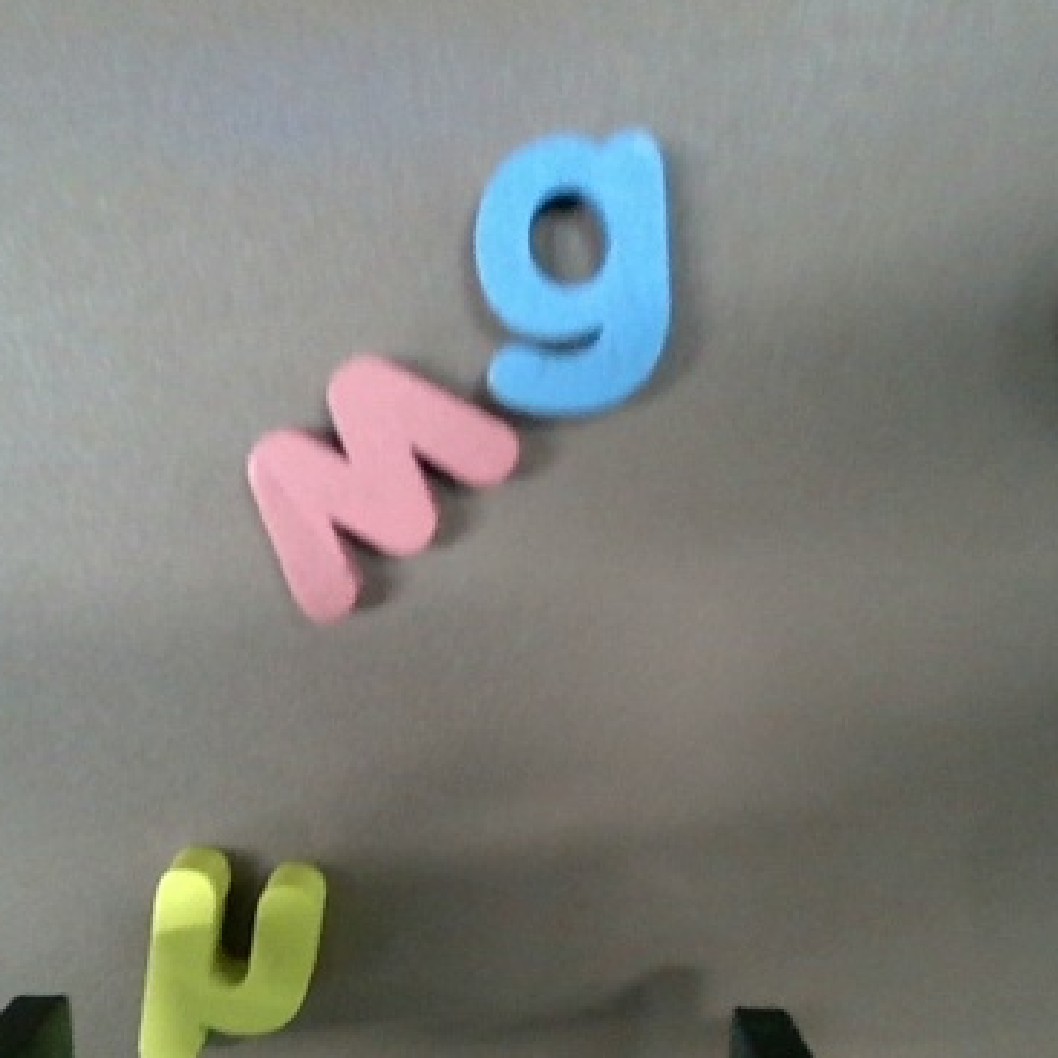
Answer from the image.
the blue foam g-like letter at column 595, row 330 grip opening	2.3 cm.
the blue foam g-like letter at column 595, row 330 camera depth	14.0 cm.
